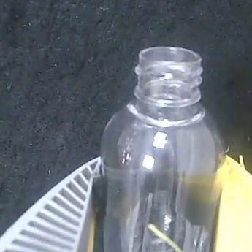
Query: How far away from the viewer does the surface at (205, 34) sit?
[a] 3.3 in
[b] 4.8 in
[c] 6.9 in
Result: c
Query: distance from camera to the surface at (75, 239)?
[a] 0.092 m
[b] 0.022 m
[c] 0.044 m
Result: a
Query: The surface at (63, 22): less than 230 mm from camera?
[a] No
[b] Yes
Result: b
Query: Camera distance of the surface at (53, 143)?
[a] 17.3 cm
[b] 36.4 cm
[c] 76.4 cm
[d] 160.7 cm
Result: a
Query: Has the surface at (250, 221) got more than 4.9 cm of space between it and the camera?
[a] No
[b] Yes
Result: b
